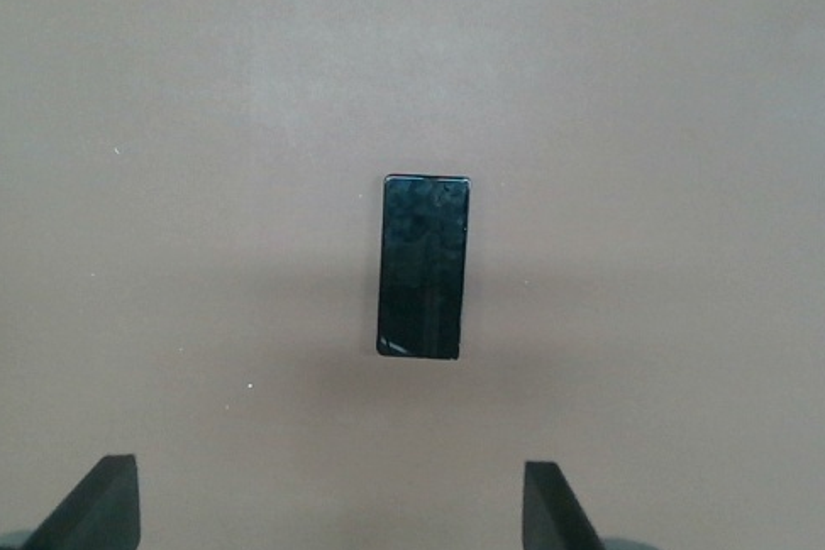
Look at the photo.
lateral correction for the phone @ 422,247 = Right.
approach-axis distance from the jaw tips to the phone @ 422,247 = 40 cm.
